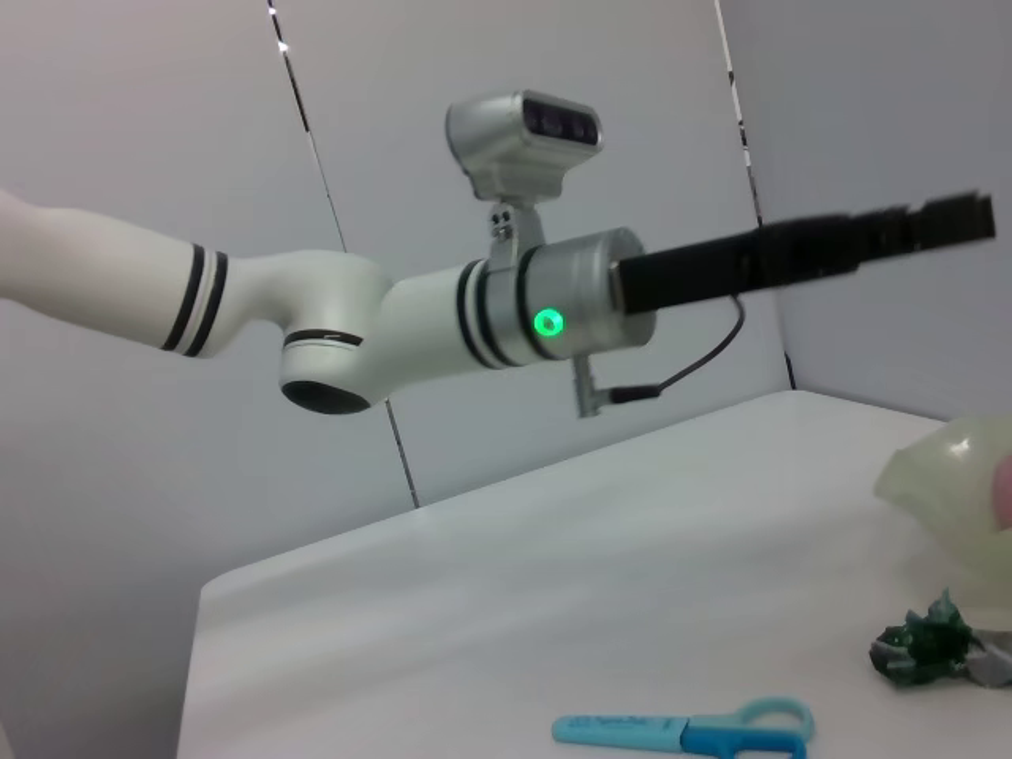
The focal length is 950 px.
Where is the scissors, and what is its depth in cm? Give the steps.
Position in the image: (718, 736)
Opposite edges: (552, 728), (813, 728)
Size in pixels = 813 − 552 = 261 px
Actual size ≈ 12.2 cm
Depth = focal length × actual size / size in pixels = 950 × 12.2 / 261 = 44.4 cm
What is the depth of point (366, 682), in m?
0.576
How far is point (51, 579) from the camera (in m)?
0.848
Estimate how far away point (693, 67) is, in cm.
91.5
